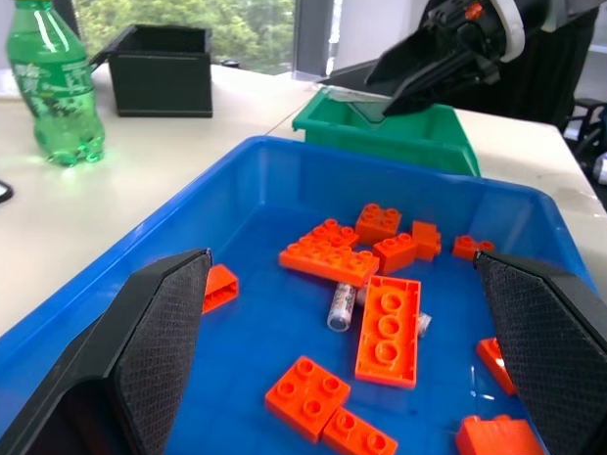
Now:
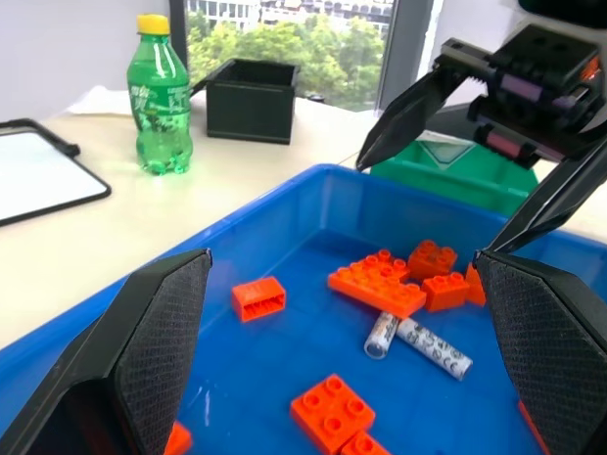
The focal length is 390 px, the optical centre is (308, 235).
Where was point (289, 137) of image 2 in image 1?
[211, 109]
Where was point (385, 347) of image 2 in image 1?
[347, 319]
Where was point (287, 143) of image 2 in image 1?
[210, 116]
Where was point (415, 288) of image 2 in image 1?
[368, 254]
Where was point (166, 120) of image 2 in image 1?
[67, 103]
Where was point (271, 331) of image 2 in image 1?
[229, 322]
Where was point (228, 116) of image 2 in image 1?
[140, 92]
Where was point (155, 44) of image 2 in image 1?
[35, 11]
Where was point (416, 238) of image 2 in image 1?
[359, 202]
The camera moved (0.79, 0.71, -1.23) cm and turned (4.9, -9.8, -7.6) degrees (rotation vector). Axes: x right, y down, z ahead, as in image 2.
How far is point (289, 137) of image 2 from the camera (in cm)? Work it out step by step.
Same point in image 1: (211, 109)
Lens distortion: small
With the camera's turn undone = (211, 109) rotated by (-4.9, 9.8, 7.6) degrees = (295, 141)
Shift in x = 295 - 289 = 6 px, too small to triangulate
Estimated depth ≈ 55.5 cm
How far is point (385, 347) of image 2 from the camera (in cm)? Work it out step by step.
Same point in image 1: (347, 319)
Lens distortion: small
With the camera's turn undone = (347, 319) rotated by (-4.9, 9.8, 7.6) degrees = (403, 367)
Shift in y = 367 - 347 = 20 px
Pixels from centre = 367 - 235 = 132 px
Depth = (focal length · move down - pixels from centre · move ahead) / shift = (390 · 0.71 - 132 · (-1.23)) / 20 = (276.9 - (-162.36)) / 20 = 439.26 / 20 = 22.0 cm
